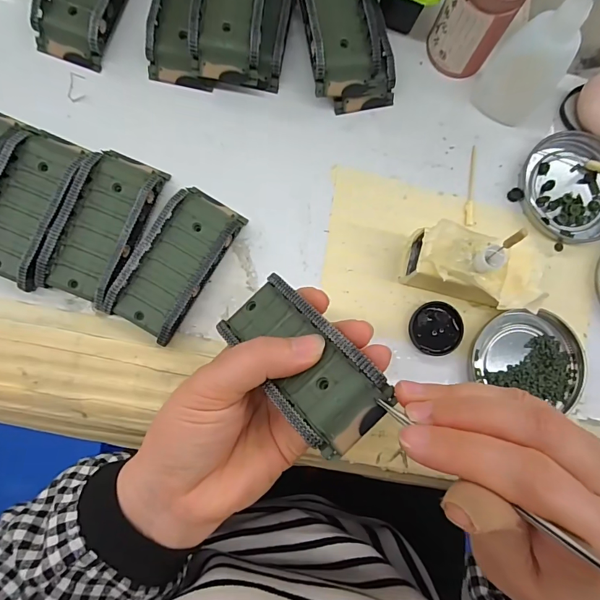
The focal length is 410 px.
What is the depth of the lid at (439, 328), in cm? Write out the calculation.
Edge pixels: (408, 328), (463, 328)
Physical size ≈ 3.8 cm
Size in pixels = 463 − 408 = 55 px
Depth = focal length × physical size ÷ size in pixels = 410 × 3.8 ÷ 55 = 28.3 cm
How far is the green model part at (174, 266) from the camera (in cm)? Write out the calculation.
Edge pixels: (213, 199), (134, 323)
Physical size ≈ 9.4 cm
Size in pixels = √((213 − 134)² + (323 − 199)²) = 147 px
Depth = focal length × physical size ÷ size in pixels = 410 × 9.4 ÷ 147 = 26.2 cm
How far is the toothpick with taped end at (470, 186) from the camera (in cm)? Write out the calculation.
Edge pixels: (472, 147), (469, 227)
Physical size ≈ 5.7 cm
Size in pixels = √((472 − 469)² + (227 − 147)²) = 80 px
Depth = focal length × physical size ÷ size in pixels = 410 × 5.7 ÷ 80 = 29.2 cm
